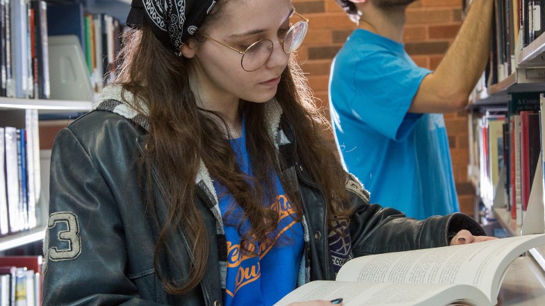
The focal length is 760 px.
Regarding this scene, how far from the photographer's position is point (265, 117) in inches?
55.6

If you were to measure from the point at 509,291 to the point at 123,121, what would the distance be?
647 mm

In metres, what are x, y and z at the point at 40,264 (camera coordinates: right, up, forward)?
(-0.69, -0.33, 2.24)

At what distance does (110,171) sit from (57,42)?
1.67 meters

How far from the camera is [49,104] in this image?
7.67 ft

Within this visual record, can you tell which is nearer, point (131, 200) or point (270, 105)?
point (131, 200)

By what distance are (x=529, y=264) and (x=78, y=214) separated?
80cm

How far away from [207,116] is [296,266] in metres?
0.30

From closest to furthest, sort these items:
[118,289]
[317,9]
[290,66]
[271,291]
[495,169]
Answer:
[118,289] < [271,291] < [290,66] < [495,169] < [317,9]

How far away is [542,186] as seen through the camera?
1.50 meters

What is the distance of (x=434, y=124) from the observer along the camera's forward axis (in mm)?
2301

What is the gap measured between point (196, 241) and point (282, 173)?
270mm

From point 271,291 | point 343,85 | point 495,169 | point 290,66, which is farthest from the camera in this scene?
point 495,169

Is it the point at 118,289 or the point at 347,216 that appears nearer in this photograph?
the point at 118,289

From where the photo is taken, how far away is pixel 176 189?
3.86 ft

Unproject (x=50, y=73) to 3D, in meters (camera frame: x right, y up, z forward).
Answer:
(-0.79, 0.29, 2.68)

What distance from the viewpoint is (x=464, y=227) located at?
1.36 metres

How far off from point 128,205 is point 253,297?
0.88ft

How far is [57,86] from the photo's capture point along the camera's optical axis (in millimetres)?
2684

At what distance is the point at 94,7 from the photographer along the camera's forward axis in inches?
126

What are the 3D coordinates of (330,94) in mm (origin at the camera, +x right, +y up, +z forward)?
(175, 180, 2322)

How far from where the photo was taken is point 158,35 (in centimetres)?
130

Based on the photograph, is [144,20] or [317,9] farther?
[317,9]
